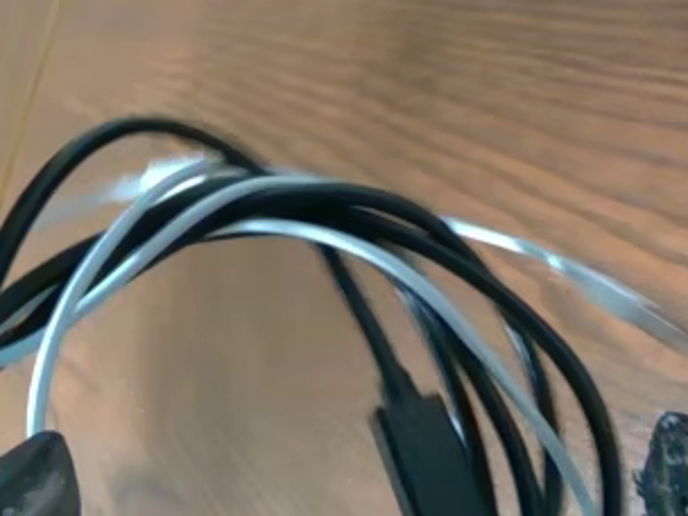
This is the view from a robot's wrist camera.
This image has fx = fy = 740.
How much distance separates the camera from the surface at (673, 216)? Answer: 9.1 inches.
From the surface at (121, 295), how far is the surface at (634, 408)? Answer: 15.8 inches.
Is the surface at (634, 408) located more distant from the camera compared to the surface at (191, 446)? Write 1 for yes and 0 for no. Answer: 0
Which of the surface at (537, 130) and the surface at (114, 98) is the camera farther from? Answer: The surface at (114, 98).
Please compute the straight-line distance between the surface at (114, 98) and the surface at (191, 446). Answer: 13.5 inches.
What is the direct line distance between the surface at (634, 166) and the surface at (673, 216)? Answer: 0.9 inches.
